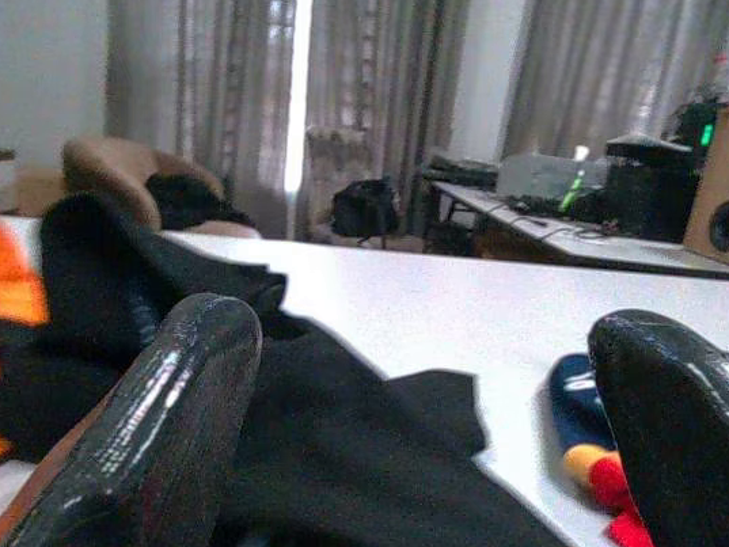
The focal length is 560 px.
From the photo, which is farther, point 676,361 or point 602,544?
point 602,544

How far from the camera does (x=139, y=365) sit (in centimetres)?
7.2

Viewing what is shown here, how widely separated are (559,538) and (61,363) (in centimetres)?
24.0

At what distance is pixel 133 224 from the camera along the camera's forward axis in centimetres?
31.7

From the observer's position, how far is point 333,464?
0.748ft

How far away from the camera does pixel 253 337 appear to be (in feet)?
0.312

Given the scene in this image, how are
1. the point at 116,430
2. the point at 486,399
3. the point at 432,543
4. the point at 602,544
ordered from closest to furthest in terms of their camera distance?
the point at 116,430 < the point at 432,543 < the point at 602,544 < the point at 486,399

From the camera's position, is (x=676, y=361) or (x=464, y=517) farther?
(x=464, y=517)

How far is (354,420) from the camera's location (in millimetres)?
252

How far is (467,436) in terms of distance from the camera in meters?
0.327

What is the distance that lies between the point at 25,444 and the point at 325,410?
143mm

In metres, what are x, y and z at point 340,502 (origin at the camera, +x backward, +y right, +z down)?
(-0.206, -0.009, 0.087)

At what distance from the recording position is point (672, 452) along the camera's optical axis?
75 mm

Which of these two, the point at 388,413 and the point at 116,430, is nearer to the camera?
the point at 116,430

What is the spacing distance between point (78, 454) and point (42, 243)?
244mm

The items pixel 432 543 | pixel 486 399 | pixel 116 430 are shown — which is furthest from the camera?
pixel 486 399

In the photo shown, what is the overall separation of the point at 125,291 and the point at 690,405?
0.290m

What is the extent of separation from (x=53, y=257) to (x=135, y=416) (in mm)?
246

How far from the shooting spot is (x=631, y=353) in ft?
0.281

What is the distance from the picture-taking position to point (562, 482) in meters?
0.300

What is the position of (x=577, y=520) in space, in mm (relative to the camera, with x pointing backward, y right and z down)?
(-271, 108, 125)

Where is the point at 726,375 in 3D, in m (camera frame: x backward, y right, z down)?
(-0.070, 0.048, 0.013)
